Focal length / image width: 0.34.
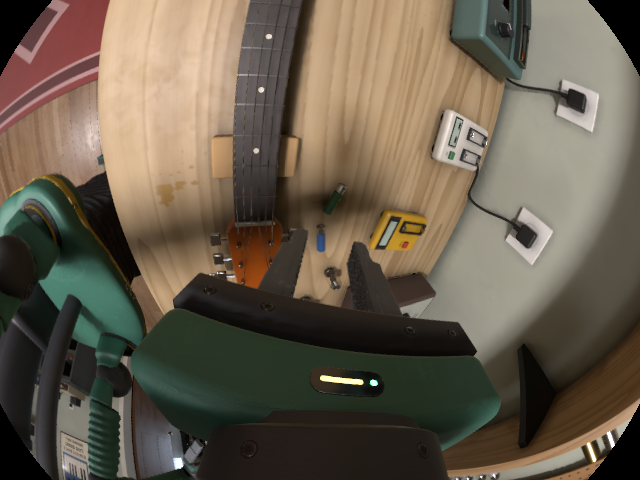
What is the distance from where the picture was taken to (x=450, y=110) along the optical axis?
24.9cm

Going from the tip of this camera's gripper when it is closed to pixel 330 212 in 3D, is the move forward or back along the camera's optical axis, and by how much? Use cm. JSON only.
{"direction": "forward", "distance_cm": 12.6}

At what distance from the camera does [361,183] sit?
31.3 cm

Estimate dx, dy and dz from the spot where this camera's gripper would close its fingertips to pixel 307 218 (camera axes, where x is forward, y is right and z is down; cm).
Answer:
(13.7, -2.6, -3.9)

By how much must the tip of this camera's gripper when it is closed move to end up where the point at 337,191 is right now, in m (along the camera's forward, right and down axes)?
(0.111, 0.017, -0.075)

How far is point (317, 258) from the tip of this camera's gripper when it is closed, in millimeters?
196

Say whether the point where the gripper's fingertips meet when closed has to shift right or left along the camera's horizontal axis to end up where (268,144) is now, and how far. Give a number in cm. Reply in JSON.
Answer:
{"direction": "left", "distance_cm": 5.7}

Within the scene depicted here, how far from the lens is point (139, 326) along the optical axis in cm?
37.2

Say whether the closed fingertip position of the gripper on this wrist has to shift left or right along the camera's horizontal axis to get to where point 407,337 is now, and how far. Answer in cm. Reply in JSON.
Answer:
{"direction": "right", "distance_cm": 2.3}

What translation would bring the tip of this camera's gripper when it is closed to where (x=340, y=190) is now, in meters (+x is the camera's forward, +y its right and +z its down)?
(0.109, 0.021, -0.076)

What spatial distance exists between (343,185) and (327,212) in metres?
0.045

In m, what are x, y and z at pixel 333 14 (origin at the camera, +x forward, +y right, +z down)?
(0.153, 0.016, -0.261)

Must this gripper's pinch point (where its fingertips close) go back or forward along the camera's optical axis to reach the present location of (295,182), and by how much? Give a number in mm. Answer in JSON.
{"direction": "forward", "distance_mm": 96}

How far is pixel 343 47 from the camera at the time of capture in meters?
0.184

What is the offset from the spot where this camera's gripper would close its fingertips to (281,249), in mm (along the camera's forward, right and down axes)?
(-52, -31, -1)

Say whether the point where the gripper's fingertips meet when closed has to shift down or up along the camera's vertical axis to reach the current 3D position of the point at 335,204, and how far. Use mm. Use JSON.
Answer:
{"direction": "up", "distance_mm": 58}

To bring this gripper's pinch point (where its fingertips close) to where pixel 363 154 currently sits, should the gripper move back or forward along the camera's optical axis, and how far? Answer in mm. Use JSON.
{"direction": "forward", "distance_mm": 99}

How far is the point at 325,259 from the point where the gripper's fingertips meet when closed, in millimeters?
204
